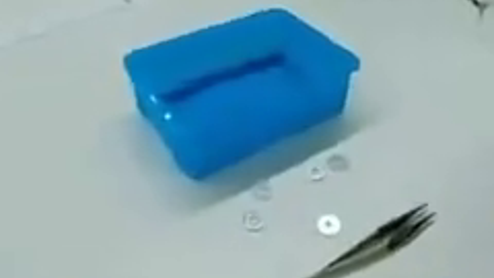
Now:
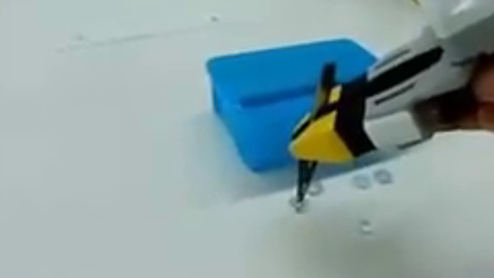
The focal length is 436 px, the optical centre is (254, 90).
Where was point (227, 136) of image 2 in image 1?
[158, 138]
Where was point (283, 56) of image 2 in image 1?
[207, 38]
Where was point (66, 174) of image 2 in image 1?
out of view
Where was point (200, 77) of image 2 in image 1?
[120, 74]
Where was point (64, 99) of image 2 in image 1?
out of view
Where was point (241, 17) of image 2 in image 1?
out of view
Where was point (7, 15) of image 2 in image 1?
out of view
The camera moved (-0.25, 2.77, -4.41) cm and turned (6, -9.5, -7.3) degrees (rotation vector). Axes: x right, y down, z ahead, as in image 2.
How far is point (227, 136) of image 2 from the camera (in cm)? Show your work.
In image 1: (158, 138)
Lens distortion: small
Corrected for the turn = (158, 138) rotated by (-6, 9.5, 7.3) degrees = (223, 175)
Shift in y = 175 - 136 = 39 px
Pixels from centre = 175 - 90 = 85 px
Depth = (focal length * move down - pixels from centre * move ahead) / shift = (436 * 2.77 - 85 * (-4.41)) / 39 = (1207.72 - (-374.85)) / 39 = 1582.57 / 39 = 40.6 cm
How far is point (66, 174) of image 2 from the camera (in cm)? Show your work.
In image 1: out of view, so can't triangulate
Depth ~ 34.9 cm
